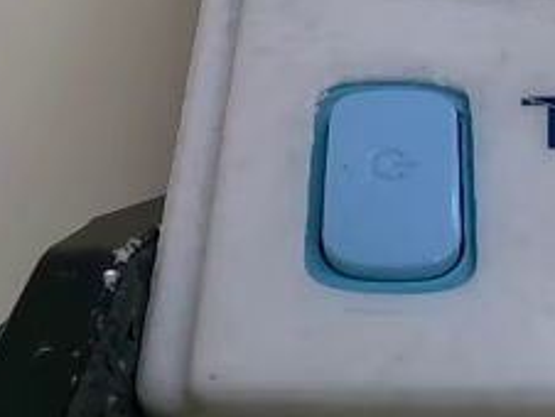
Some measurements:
Find the distance between the blue switch at 394,190 and the camera. Reply in plain English. -> Roughly 3 in.
